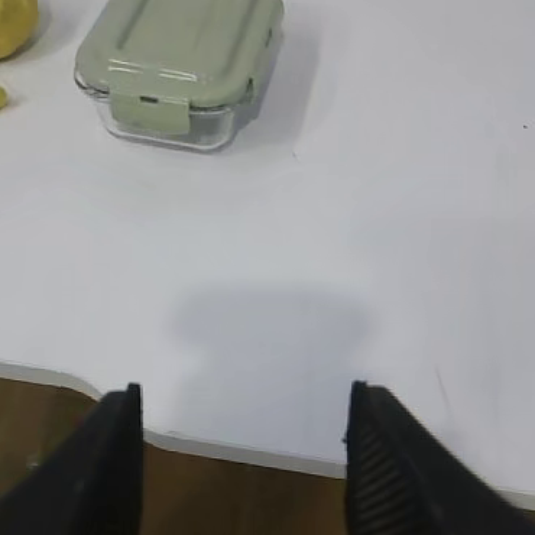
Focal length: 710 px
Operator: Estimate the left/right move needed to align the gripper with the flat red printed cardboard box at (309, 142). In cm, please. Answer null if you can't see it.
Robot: null
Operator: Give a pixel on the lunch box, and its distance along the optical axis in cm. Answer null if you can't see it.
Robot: (177, 55), 38.7 cm
